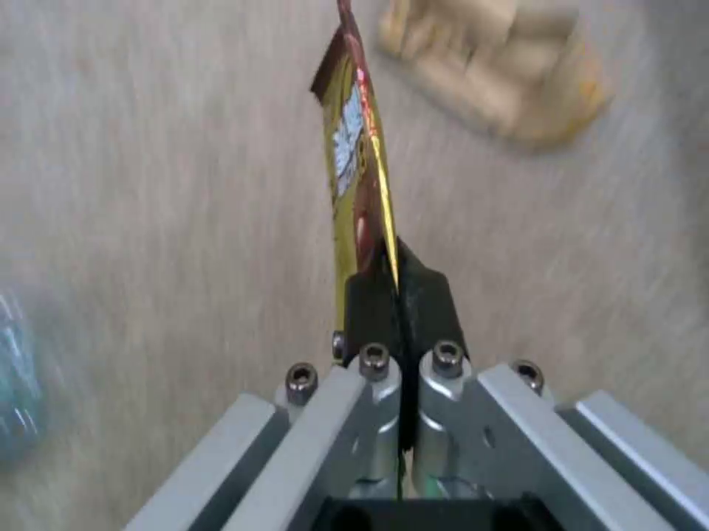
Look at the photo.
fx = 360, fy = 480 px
The front-to-back separation from the brown-gold wrapper at (x=357, y=165) back to the spot at (x=210, y=157) is 12.2 cm.
Seen from the camera, the spot at (x=177, y=141) lies at a depth of 27.8 cm.
The spot at (x=323, y=362) lies at roughly 22.5 cm from the camera.
